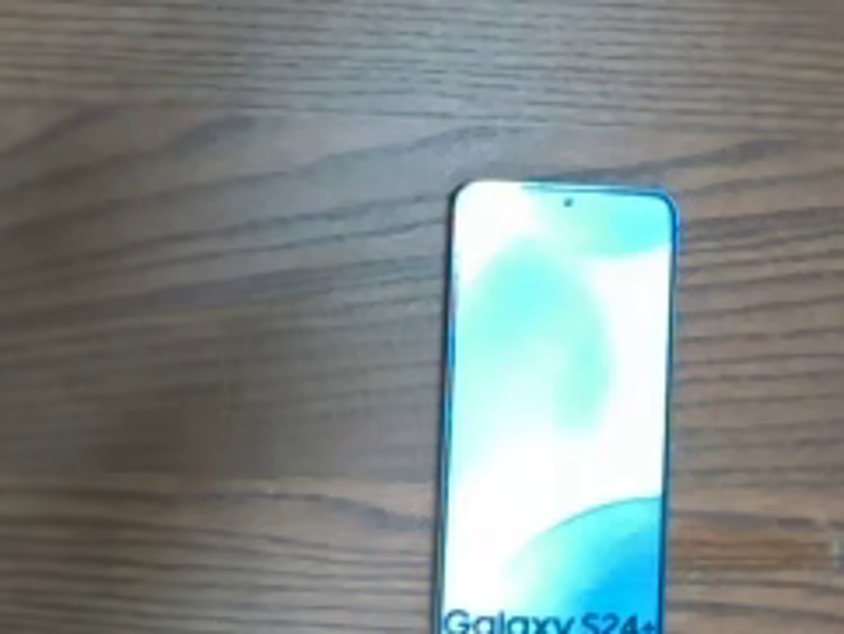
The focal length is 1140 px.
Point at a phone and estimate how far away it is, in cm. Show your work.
Location: (565, 246)
Endpoints: (446, 422), (667, 430)
Size in the image = sqrt((667 - 446)^2 + (430 - 422)^2) = 221 px
Physical size: about 7.3 cm
Distance from the camera = focal length * physical size / size in the image = 1140 * 7.3 / 221 = 37.7 cm
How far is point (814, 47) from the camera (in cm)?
39.5
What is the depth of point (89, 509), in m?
0.37
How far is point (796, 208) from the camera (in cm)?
39.1
